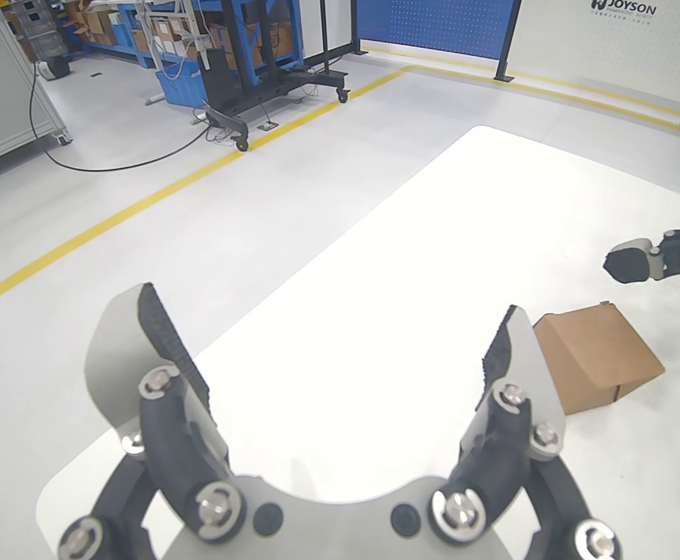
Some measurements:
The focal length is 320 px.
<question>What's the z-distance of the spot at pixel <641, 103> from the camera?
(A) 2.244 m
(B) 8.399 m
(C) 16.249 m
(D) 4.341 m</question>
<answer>A</answer>
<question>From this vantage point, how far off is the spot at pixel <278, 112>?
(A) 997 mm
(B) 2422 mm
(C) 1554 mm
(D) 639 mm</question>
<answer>B</answer>
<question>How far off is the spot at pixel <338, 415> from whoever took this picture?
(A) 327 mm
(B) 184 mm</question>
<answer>A</answer>
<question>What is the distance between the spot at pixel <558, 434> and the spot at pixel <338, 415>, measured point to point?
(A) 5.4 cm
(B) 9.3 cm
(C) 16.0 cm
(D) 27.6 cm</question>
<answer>D</answer>
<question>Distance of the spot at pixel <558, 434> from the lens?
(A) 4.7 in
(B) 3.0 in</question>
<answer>B</answer>
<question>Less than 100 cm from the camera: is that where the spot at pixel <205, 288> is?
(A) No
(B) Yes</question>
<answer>A</answer>
